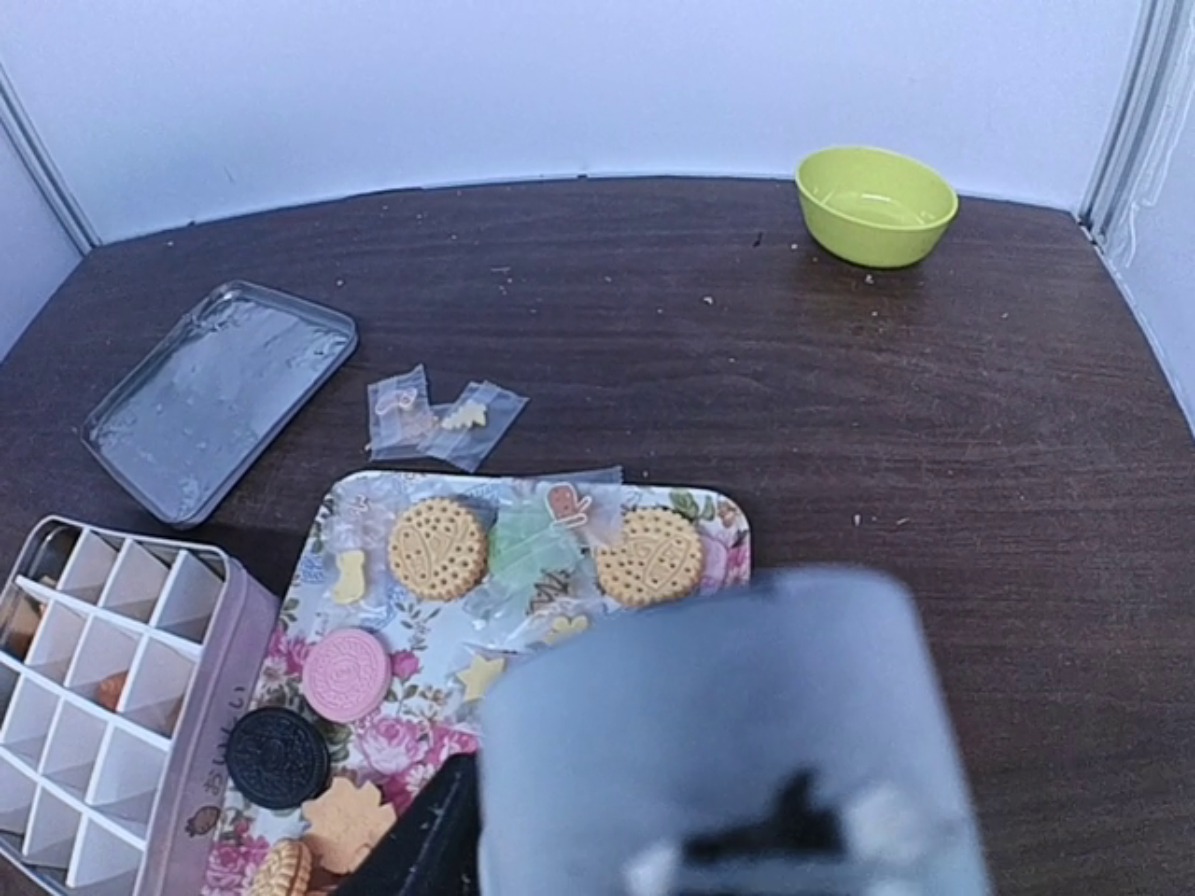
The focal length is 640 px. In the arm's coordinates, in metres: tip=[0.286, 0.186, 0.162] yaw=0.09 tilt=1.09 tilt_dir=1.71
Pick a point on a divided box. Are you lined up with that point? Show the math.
Divided box: at (109, 792)
Going straight down, the gripper lands at: (662, 833)
Error right in the picture ≈ -0.234 m
Error up in the picture ≈ -0.015 m, ignoring height (the point only appears above the landing spot because of the viewpoint)
Picture right, in the arm's axes = (cos(yaw), sin(yaw)) = (cos(0.09), sin(0.09)) = (0.996, 0.090)
Picture up, in the arm's axes = (-sin(yaw), cos(yaw)) = (-0.090, 0.996)
Move = error right × picture right + error up × picture up = -0.234 × (0.996, 0.090) + (-0.015) × (-0.090, 0.996) = (-0.232, -0.036) m
New position = tip + move = (0.286, 0.186) + (-0.232, -0.036) = (0.054, 0.150) m
Distance to move = √((-0.232)² + (-0.036)²) = 0.235 m
Lined up (within 0.02 m)? 0.235 ≥ 0.02, so no
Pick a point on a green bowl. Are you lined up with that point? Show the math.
Green bowl: at (878, 206)
Going straight down, the gripper lands at: (662, 833)
Error right in the picture ≈ 0.187 m
Error up in the picture ≈ 0.378 m
Picture right, in the arm's axes = (cos(yaw), sin(yaw)) = (cos(0.09), sin(0.09)) = (0.996, 0.090)
Picture up, in the arm's axes = (-sin(yaw), cos(yaw)) = (-0.090, 0.996)
Move = error right × picture right + error up × picture up = 0.187 × (0.996, 0.090) + 0.378 × (-0.090, 0.996) = (0.152, 0.393) m
New position = tip + move = (0.286, 0.186) + (0.152, 0.393) = (0.438, 0.579) m
Distance to move = √(0.152² + 0.393²) = 0.421 m
Lined up (within 0.02 m)? 0.421 ≥ 0.02, so no
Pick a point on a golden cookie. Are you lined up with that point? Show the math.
Golden cookie: at (654, 564)
Going straight down, the gripper lands at: (662, 833)
Error right in the picture ≈ 0.002 m
Error up in the picture ≈ 0.112 m
Picture right, in the arm's axes = (cos(yaw), sin(yaw)) = (cos(0.09), sin(0.09)) = (0.996, 0.090)
Picture up, in the arm's axes = (-sin(yaw), cos(yaw)) = (-0.090, 0.996)
Move = error right × picture right + error up × picture up = 0.002 × (0.996, 0.090) + 0.112 × (-0.090, 0.996) = (-0.008, 0.112) m
New position = tip + move = (0.286, 0.186) + (-0.008, 0.112) = (0.278, 0.298) m
Distance to move = √((-0.008)² + 0.112²) = 0.112 m
Lined up (within 0.02 m)? 0.112 ≥ 0.02, so no
